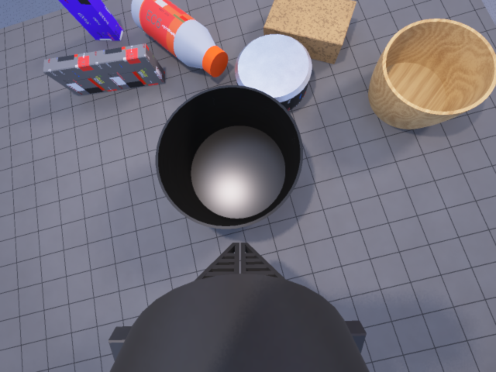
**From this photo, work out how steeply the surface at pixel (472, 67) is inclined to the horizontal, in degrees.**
84 deg

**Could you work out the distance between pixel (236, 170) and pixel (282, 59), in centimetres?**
13.1 cm

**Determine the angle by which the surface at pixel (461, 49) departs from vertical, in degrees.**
6 deg

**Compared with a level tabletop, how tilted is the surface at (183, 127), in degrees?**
84 deg

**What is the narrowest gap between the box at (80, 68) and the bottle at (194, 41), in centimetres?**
1.9 cm

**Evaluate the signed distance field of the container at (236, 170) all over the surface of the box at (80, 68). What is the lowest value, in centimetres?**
8.9 cm

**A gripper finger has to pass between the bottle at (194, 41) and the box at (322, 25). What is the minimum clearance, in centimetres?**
5.1 cm

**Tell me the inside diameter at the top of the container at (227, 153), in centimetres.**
12.6 cm

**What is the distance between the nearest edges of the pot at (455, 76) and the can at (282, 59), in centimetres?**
6.4 cm

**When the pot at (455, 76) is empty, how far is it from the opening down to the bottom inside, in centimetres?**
4.7 cm

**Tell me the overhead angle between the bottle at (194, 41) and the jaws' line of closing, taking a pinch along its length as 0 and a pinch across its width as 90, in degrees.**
42 deg

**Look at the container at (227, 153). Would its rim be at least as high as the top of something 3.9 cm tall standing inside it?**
yes

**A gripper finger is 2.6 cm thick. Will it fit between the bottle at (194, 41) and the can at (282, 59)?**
no

